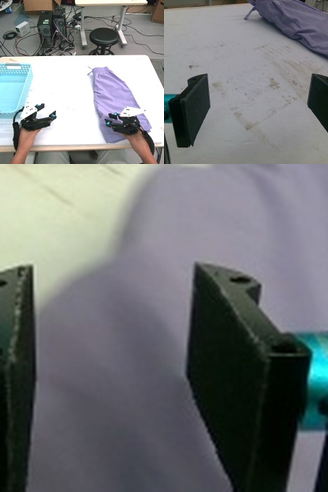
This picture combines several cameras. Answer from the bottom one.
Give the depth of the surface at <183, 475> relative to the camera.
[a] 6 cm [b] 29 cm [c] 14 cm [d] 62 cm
[c] 14 cm
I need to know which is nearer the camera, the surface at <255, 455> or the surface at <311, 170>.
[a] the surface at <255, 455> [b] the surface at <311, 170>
[a] the surface at <255, 455>
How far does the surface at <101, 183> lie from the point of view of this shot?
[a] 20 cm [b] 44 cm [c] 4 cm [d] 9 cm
[a] 20 cm
